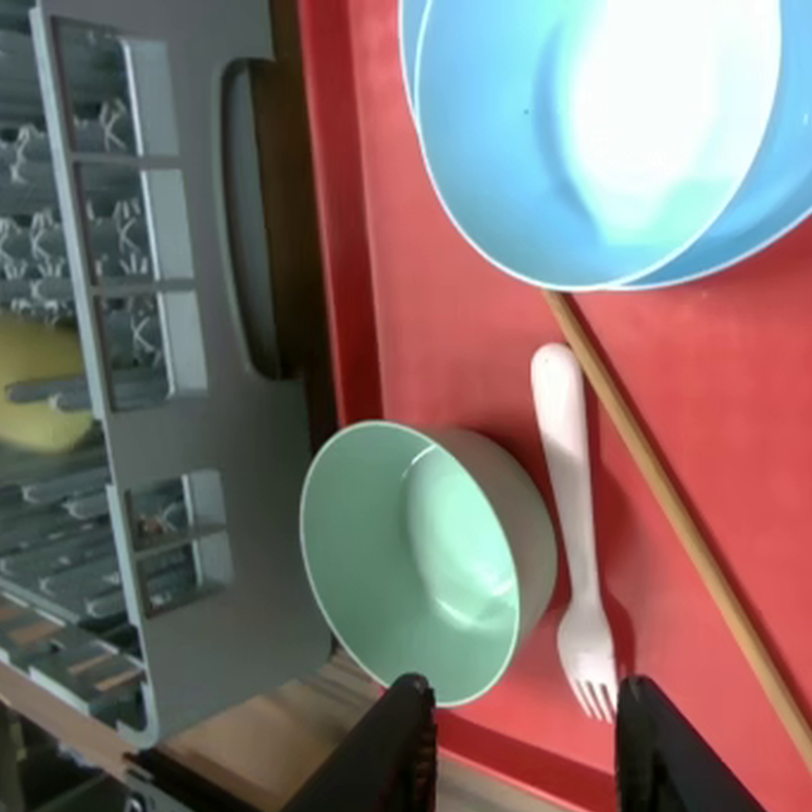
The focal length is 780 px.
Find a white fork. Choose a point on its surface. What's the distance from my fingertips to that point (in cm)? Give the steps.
Where the fingertips would meet: pixel (522, 711), depth ≈ 9.5 cm
White fork: pixel (586, 646), depth ≈ 31.0 cm
Ahead = object depth - fingertip depth = 31.0 - 9.5 = 21.5 cm
Right of the fingertips ≈ 2.6 cm
Down from the fingertips ≈ 5.3 cm
Straight-line distance = √(ahead² + right² + down²) = √(21.5² + 2.6² + 5.3²) = 22.3 cm
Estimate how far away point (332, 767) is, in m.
0.068
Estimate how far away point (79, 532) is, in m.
0.477
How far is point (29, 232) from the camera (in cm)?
48.6
